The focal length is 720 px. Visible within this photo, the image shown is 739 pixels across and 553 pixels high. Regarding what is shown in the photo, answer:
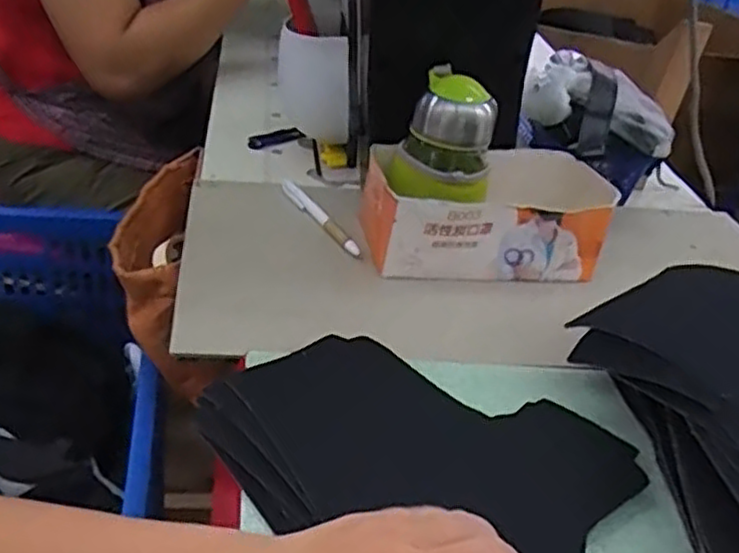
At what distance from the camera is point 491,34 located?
57.4 cm

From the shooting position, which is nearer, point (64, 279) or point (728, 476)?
point (728, 476)

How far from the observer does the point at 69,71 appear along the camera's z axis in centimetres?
88.0

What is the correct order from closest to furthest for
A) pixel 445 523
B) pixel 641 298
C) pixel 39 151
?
pixel 445 523 → pixel 641 298 → pixel 39 151

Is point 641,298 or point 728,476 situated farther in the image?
point 641,298

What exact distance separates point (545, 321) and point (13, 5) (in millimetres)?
707

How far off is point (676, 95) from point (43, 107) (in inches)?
29.44

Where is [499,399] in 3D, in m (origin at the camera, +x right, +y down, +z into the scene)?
(0.083, 0.079, 0.467)

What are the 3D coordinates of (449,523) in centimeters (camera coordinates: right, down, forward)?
(3.6, 11.1, 32.3)

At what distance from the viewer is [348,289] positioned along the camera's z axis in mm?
559

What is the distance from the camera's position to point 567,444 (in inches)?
18.15

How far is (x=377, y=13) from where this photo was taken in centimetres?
58.0

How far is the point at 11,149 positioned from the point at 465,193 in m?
0.673

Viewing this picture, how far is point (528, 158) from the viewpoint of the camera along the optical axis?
25.10 inches

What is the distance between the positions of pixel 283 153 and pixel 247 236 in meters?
0.184

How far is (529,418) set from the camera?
0.464 m

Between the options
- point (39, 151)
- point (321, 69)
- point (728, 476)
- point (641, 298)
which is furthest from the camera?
point (39, 151)

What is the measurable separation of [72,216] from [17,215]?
0.211 ft

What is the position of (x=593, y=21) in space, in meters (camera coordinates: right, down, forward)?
(0.575, -0.655, 1.902)

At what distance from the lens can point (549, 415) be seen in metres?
0.464

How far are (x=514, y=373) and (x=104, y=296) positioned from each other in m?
0.677

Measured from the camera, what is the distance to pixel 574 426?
0.462 metres

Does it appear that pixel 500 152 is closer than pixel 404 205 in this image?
No
